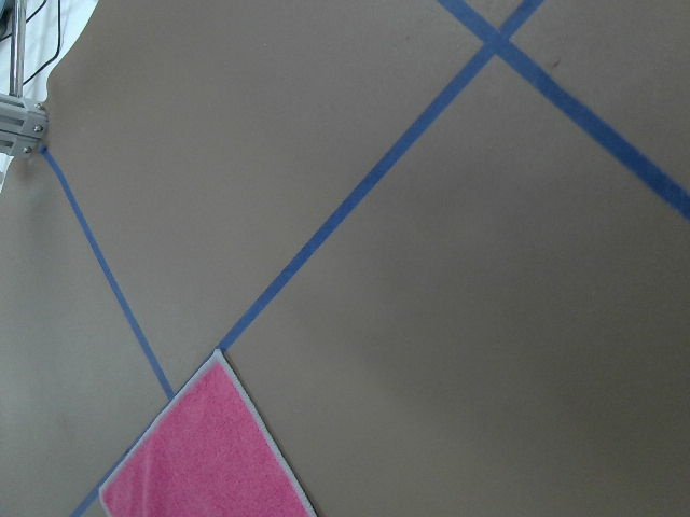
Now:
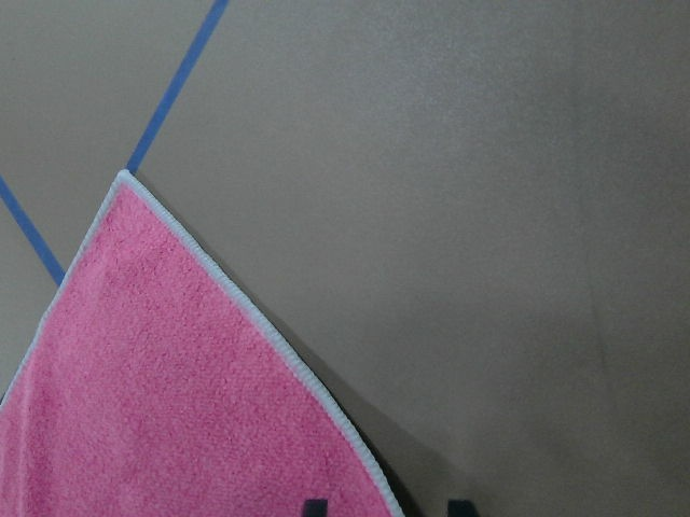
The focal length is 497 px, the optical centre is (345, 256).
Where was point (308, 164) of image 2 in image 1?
[336, 415]
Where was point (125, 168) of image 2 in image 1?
[218, 348]
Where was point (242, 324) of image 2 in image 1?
[288, 490]
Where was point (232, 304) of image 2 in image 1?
[283, 475]
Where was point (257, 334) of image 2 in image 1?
[296, 500]
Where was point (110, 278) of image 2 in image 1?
[206, 418]
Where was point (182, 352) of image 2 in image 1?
[251, 488]
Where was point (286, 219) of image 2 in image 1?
[319, 440]
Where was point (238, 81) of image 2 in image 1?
[298, 334]
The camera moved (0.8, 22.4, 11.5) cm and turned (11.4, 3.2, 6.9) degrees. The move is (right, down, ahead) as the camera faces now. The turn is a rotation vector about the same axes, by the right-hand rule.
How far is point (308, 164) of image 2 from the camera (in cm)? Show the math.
Match in image 1: (336, 415)
Lens distortion: small
Corrected for the turn = (336, 415) rotated by (-11.4, -3.2, -6.9) degrees = (333, 535)
Parallax in y = 535 - 164 = 371 px
Pixels from centre = 535 - 256 = 279 px
Depth = (focal length · move down - pixels from centre · move ahead) / parallax = (497 · 22.4 - 279 · 11.5) / 371 = (11132.8 - 3208.5) / 371 = 7924.3 / 371 = 21.4 cm
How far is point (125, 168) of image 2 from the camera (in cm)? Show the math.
Match in image 1: (218, 348)
Lens distortion: small
Corrected for the turn = (218, 348) rotated by (-11.4, -3.2, -6.9) degrees = (198, 476)
Parallax in y = 476 - 168 = 308 px
Pixels from centre = 476 - 256 = 220 px
Depth = (focal length · move down - pixels from centre · move ahead) / parallax = (497 · 22.4 - 220 · 11.5) / 308 = (11132.8 - 2530) / 308 = 8602.8 / 308 = 27.9 cm
